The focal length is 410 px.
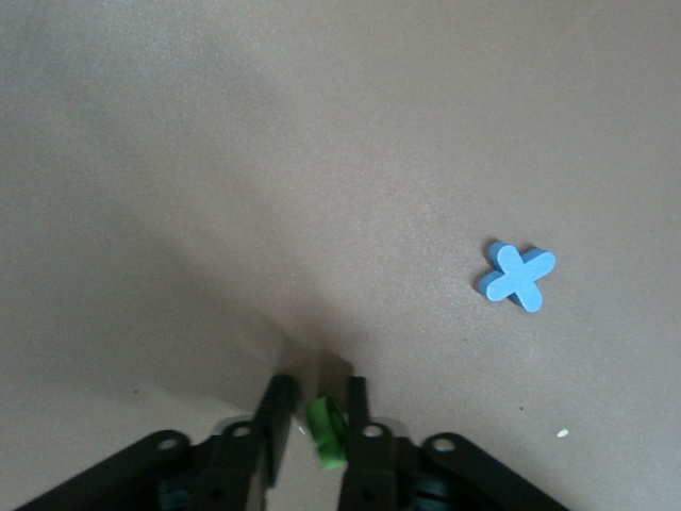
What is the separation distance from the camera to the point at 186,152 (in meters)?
0.136

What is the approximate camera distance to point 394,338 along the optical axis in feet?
0.523

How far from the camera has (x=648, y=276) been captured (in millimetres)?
171

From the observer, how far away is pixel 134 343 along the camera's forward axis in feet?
0.473

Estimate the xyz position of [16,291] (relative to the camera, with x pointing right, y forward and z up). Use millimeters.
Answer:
(-108, 135, -10)

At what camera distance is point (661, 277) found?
0.565 ft

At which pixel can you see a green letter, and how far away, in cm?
(328, 432), 14.6 cm

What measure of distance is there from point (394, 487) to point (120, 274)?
0.360ft

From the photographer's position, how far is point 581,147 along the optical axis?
0.513ft

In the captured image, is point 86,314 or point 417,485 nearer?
point 417,485

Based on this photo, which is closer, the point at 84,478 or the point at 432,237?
the point at 84,478

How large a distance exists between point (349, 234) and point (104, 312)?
0.292 feet

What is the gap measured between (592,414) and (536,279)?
0.075 meters

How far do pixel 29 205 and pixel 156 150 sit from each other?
0.044 m

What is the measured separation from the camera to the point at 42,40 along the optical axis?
12.4cm

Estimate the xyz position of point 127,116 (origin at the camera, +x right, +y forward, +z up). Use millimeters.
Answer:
(-69, 131, 46)

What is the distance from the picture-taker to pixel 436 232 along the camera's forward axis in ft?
0.506
